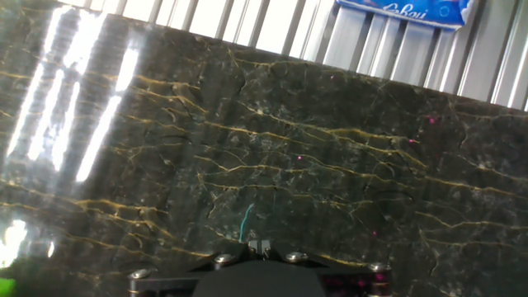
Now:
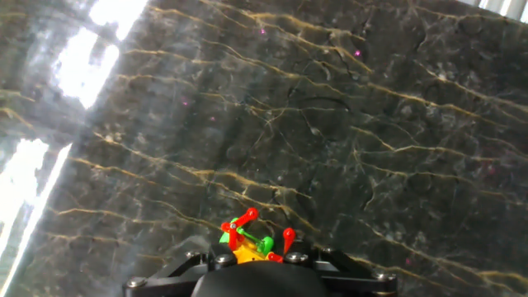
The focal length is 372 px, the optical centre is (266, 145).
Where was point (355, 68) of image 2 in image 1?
[194, 111]
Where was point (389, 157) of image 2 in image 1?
[224, 175]
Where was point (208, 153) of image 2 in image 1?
[85, 187]
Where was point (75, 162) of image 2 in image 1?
out of view
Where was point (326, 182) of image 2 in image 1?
[178, 200]
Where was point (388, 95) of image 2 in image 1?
[219, 128]
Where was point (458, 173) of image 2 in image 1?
[276, 183]
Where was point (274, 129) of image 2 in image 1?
[134, 163]
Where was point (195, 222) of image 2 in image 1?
[80, 239]
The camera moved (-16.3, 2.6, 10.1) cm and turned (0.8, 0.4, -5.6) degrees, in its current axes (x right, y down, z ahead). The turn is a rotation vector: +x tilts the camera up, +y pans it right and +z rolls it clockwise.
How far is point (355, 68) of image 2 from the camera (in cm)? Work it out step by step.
In image 1: (194, 111)
Lens distortion: small
Without the rotation = (194, 111) rotated by (-0.8, -0.4, 5.6) degrees = (195, 109)
Shift in x = 195 - 355 = -160 px
Pixels from centre = 195 - 266 = -71 px
Depth = (focal length * move right - pixels from centre * move ahead) / shift = (372 * (-16.3) - (-71) * 10.1) / (-160) = (-6063.6 - (-717.1)) / (-160) = -5346.5 / (-160) = 33.4 cm
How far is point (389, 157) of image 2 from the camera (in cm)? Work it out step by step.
In image 1: (224, 175)
Lens distortion: small
Without the rotation = (224, 175) rotated by (-0.8, -0.4, 5.6) degrees = (218, 176)
Shift in x = 218 - 389 = -171 px
Pixels from centre = 218 - 266 = -48 px
Depth = (focal length * move right - pixels from centre * move ahead) / shift = (372 * (-16.3) - (-48) * 10.1) / (-171) = (-6063.6 - (-484.8)) / (-171) = -5578.8 / (-171) = 32.6 cm
